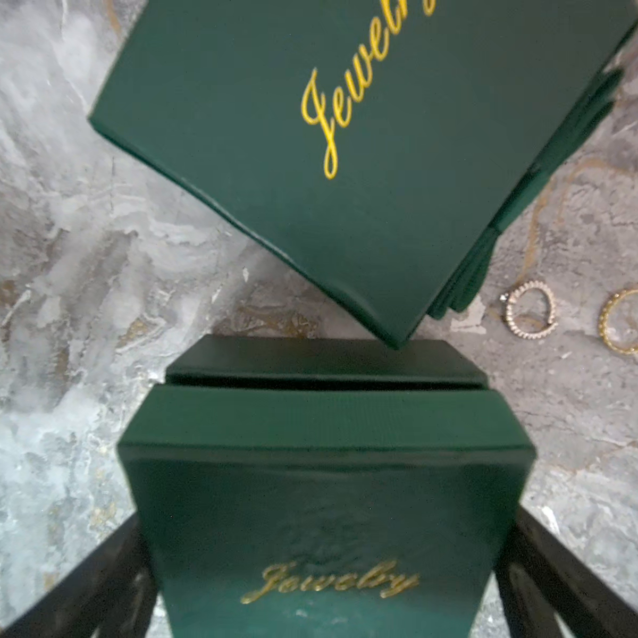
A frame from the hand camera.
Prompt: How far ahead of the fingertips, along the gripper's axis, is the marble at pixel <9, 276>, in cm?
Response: about 4cm

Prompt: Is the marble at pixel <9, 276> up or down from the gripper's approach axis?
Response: up

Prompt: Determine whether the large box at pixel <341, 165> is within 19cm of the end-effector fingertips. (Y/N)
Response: Y

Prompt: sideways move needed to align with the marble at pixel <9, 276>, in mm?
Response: left by 106mm

